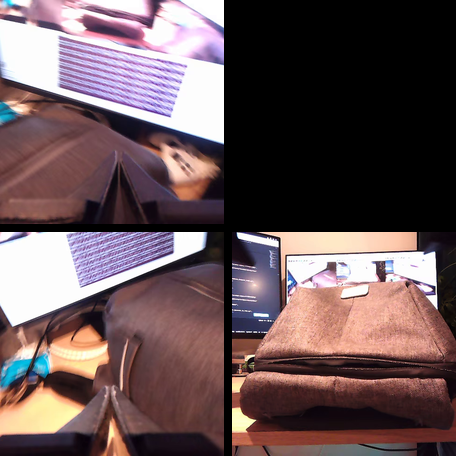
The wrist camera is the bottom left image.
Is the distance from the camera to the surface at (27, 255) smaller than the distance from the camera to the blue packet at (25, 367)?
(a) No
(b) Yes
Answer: b
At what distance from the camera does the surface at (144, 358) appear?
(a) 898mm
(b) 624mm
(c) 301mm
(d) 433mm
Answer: c
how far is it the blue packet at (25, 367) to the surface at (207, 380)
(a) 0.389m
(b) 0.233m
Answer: a
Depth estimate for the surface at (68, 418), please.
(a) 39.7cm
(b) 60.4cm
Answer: a
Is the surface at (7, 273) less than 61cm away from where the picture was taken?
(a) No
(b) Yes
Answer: b
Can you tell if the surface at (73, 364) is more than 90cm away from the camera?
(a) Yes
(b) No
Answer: b
